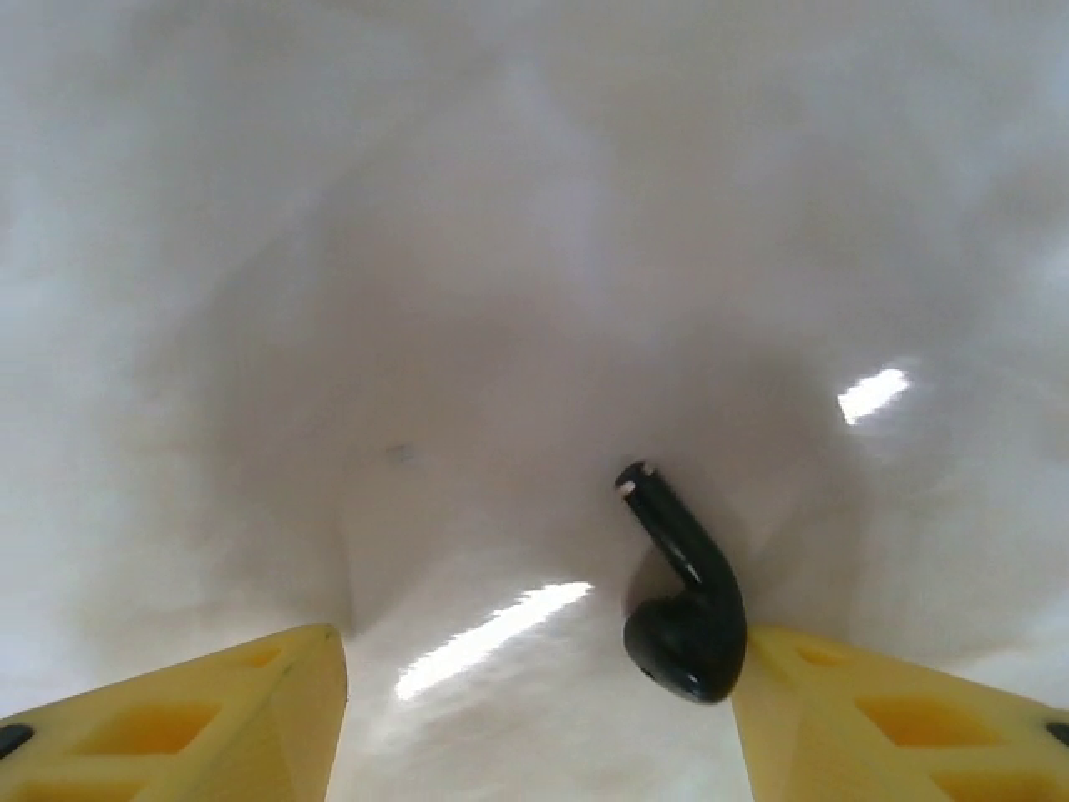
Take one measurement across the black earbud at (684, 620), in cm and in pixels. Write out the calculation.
Actual span ≈ 2.6 cm
Opposite edges: (678, 496), (688, 698)
Span in the image = √((688 - 678)² + (698 - 496)²) = 202 px
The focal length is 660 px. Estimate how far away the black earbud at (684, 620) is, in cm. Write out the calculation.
Depth = focal length · actual span / span in the image = 660 · 2.6 / 202 = 8.5 cm
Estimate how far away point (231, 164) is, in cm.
7.8
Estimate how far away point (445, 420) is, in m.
0.086
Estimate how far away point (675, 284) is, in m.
0.078
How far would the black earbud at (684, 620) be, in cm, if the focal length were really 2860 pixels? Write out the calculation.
Depth = focal length · actual span / span in the image = 2860 · 2.6 / 202 = 36.8 cm
